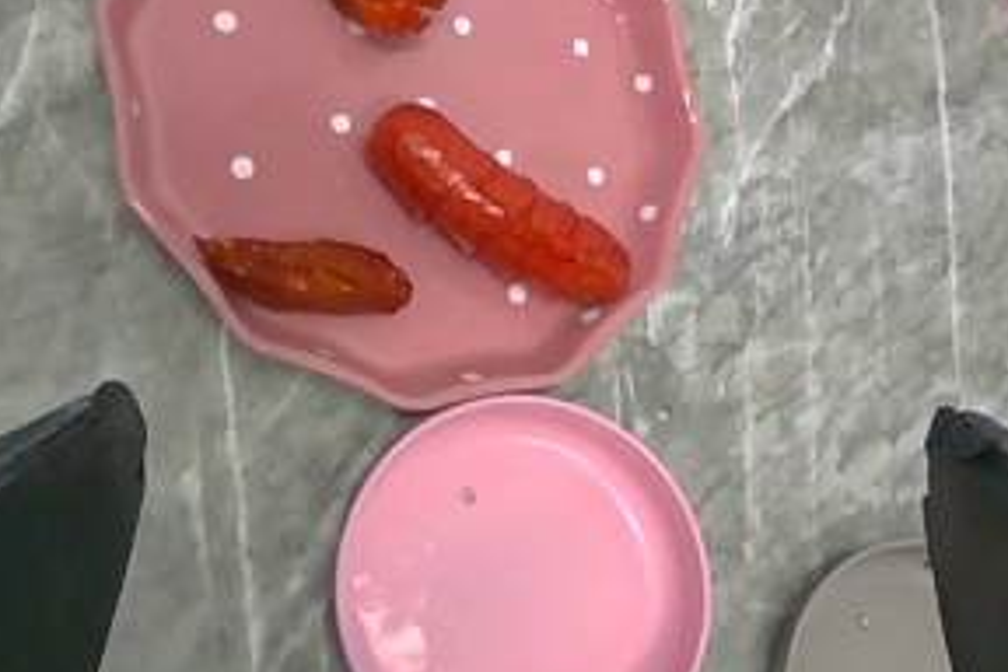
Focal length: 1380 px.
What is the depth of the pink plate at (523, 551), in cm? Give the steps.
Actual span: about 11.0 cm
Edges: (337, 595), (708, 595)
Span in the image = 708 - 337 = 371 px
Distance = focal length * actual span / span in the image = 1380 * 11.0 / 371 = 40.9 cm
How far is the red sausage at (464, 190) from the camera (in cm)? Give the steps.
Actual span: about 9.0 cm
Edges: (376, 129), (615, 295)
Span in the image = sqrt((615 - 376)^2 + (295 - 129)^2) = 291 px
Distance = focal length * actual span / span in the image = 1380 * 9.0 / 291 = 42.7 cm
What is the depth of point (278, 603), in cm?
38.7
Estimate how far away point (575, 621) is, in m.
0.416
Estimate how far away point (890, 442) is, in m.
0.512
